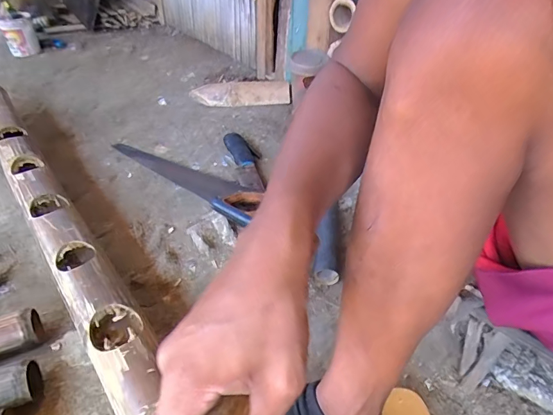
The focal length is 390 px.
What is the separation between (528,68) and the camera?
18.1 centimetres

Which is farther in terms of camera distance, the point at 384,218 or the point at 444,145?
the point at 384,218

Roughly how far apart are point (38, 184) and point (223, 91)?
587 millimetres

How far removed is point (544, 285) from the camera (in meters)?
0.32

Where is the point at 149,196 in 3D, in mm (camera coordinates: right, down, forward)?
(-270, -22, 819)

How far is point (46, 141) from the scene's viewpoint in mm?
961

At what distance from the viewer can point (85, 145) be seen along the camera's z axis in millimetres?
963

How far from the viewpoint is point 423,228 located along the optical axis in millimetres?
252

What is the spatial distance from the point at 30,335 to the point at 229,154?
542 millimetres

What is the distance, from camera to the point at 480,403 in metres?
0.51

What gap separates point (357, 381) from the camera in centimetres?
35.5

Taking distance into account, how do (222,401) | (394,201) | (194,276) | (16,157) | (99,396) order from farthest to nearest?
(16,157) > (194,276) > (99,396) > (394,201) > (222,401)

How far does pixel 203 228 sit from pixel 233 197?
0.282 feet

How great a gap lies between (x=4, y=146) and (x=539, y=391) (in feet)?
3.33

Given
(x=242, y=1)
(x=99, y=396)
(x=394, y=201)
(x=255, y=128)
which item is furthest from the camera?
(x=242, y=1)

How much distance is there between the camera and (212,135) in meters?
1.01

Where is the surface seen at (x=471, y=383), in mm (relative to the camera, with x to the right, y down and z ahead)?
(258, 231, 510)

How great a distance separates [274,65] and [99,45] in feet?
2.63

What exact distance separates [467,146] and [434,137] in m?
0.02

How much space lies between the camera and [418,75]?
0.20 m

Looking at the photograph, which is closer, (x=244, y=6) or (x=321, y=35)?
(x=321, y=35)

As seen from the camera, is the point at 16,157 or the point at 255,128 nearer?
the point at 16,157

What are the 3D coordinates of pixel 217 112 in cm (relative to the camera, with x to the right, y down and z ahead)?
(-16.9, -27.1, 109.8)
